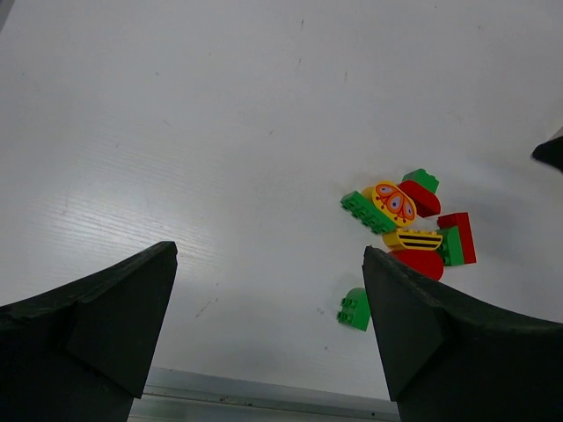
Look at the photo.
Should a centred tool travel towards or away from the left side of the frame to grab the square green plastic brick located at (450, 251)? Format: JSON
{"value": "away from"}
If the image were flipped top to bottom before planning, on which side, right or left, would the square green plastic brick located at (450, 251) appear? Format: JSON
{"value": "right"}
